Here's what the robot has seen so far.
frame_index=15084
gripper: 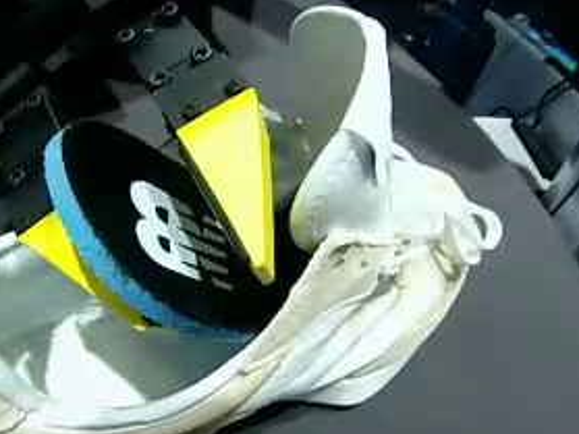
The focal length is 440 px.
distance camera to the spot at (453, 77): 230 cm.
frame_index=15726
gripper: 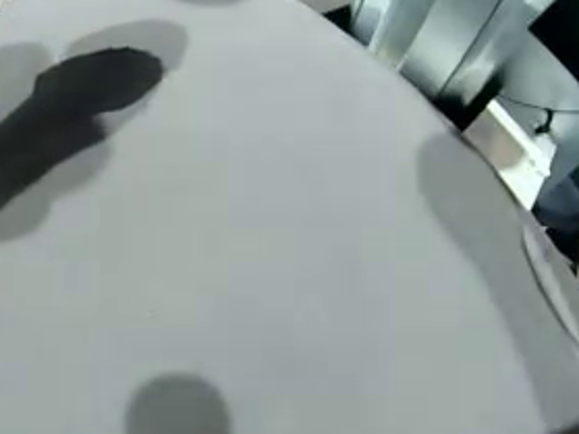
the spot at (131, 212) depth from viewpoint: 33 cm.
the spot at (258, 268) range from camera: 34 cm.
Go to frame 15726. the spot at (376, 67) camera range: 52 cm.
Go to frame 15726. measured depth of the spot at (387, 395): 32 cm.
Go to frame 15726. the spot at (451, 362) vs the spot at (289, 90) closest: The spot at (451, 362).
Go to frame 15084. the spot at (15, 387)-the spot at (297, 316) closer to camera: The spot at (15, 387).
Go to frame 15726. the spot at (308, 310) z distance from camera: 33 cm.
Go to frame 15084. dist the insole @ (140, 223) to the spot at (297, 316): 5 cm.
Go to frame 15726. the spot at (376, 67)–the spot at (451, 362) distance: 35 cm.
